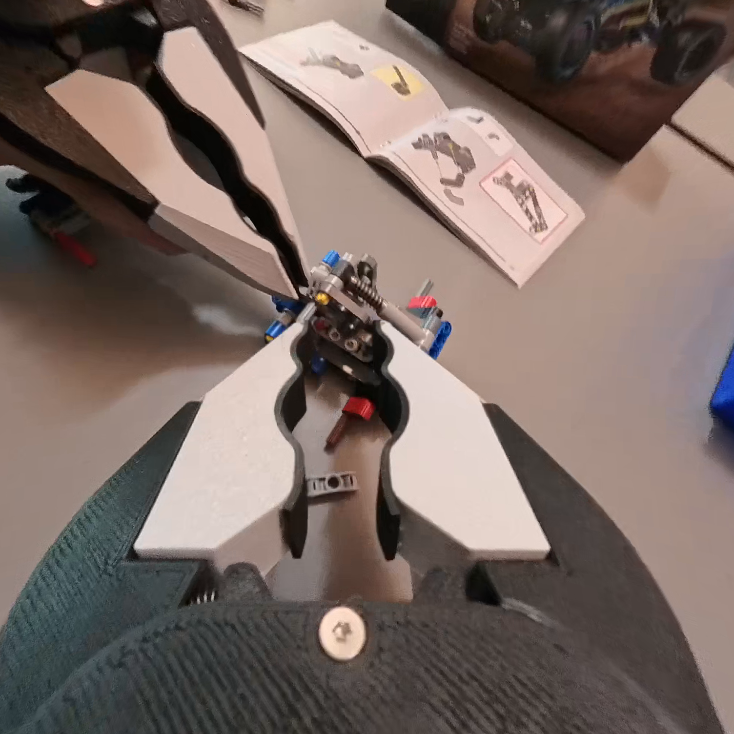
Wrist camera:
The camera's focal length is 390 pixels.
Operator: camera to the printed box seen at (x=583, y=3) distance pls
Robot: Roughly 11.1 in.
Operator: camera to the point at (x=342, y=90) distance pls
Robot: Roughly 10.9 in.
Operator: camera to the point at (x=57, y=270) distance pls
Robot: Roughly 7.0 in.
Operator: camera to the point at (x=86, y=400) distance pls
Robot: Roughly 6.3 in.
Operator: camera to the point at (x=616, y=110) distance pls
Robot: Roughly 12.4 in.
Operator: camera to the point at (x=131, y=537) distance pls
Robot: Roughly 2.5 in.
